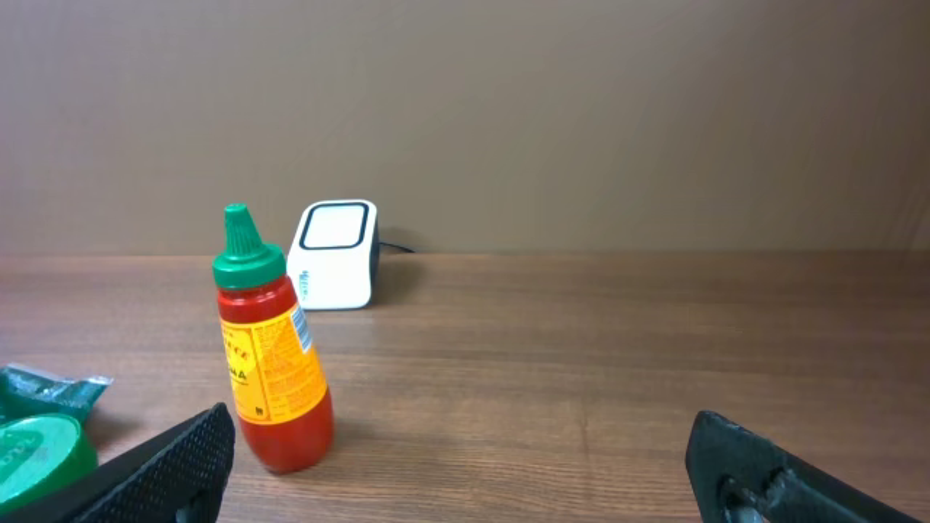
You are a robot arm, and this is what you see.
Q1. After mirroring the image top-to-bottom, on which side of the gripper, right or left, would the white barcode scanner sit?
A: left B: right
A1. A

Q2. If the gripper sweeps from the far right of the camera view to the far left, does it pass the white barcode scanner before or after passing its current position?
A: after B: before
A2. A

